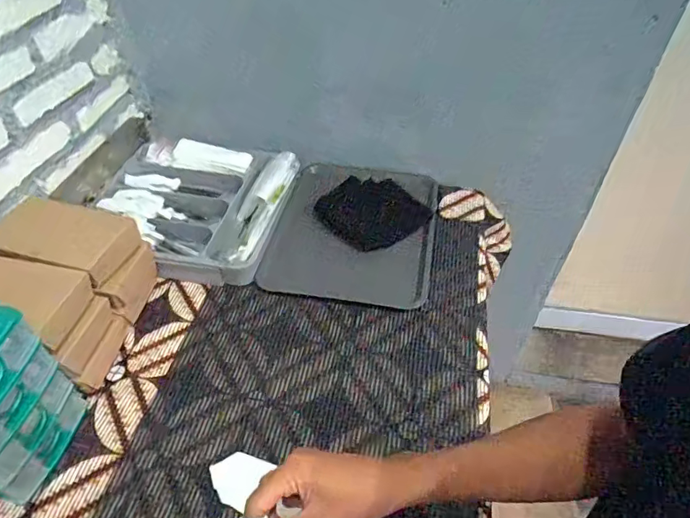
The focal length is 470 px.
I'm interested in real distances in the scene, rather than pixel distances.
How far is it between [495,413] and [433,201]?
3.358ft

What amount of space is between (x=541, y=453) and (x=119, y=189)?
0.85m

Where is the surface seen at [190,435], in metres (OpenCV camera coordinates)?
(-0.200, 0.230, 0.615)

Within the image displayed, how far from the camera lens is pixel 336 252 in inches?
36.57

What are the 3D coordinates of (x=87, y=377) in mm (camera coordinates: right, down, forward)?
(-362, 167, 666)

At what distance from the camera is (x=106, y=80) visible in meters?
0.94

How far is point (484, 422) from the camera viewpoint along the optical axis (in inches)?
24.59

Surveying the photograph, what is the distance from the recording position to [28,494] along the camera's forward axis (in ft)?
1.85

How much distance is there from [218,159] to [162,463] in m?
0.59

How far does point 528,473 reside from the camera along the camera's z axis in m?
0.39

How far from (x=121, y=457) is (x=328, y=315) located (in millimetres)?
337

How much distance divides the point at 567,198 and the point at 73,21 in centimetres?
105.8

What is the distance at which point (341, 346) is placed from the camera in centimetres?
70.9

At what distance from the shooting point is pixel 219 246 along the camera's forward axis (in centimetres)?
92.2

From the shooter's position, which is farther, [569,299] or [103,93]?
[569,299]

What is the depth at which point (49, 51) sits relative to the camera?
79.2cm

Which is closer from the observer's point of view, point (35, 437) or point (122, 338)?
point (35, 437)

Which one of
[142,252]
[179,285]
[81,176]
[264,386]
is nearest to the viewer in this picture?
[264,386]

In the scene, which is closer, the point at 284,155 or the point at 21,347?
the point at 21,347

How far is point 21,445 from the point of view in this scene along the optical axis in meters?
0.54

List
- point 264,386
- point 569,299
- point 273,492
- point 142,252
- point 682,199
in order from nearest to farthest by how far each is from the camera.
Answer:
point 273,492
point 264,386
point 142,252
point 682,199
point 569,299

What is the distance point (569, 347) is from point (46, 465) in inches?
66.17

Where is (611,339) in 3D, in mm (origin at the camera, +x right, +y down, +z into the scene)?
(968, 294, 1724)
